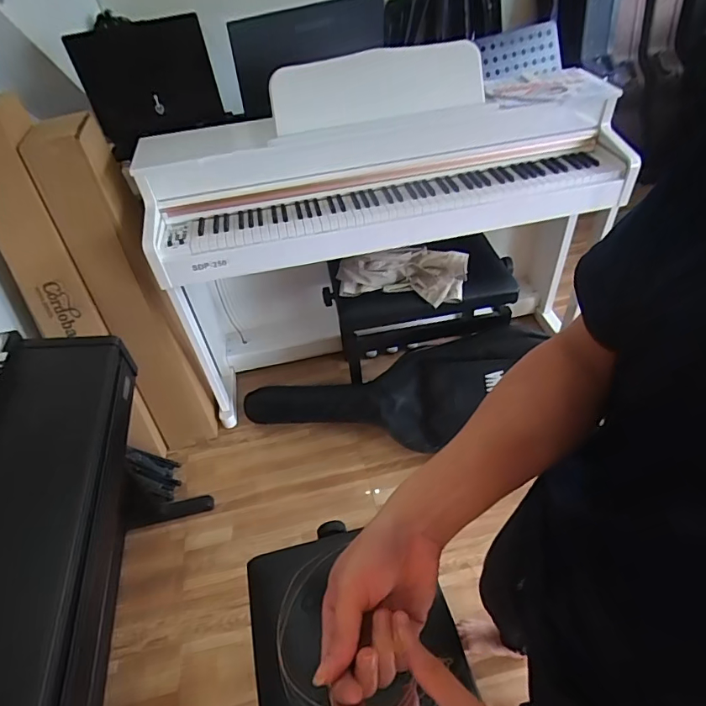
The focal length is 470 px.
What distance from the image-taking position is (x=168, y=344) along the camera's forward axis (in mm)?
1534

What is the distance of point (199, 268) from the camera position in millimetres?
1266

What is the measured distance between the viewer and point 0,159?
119.2 centimetres

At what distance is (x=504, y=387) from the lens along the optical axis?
0.440 meters

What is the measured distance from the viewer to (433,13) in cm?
227.1

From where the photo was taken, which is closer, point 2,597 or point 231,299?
point 2,597

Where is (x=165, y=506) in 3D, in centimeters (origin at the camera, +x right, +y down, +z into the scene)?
(-59.4, 48.5, 149.6)

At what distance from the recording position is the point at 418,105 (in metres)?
1.247

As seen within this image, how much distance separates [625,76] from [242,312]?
84.26 inches

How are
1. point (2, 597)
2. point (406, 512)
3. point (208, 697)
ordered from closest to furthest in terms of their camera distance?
point (406, 512), point (2, 597), point (208, 697)

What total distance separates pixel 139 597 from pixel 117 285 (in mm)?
907

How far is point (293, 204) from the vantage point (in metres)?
1.346

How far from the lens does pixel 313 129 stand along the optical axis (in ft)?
4.202

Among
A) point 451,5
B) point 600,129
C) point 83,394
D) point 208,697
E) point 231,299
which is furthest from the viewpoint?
point 451,5

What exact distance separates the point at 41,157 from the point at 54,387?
2.288 ft

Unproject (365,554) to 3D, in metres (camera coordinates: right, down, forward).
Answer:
(0.009, 0.151, 0.355)

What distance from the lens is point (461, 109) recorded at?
4.185 ft

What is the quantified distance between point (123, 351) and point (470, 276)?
0.926 meters

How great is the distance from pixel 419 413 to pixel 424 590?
43.91 inches

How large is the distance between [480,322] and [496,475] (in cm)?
112.6

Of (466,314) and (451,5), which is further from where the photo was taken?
(451,5)

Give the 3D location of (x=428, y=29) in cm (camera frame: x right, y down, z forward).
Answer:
(36.8, -158.2, 231.6)

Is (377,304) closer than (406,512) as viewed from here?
No
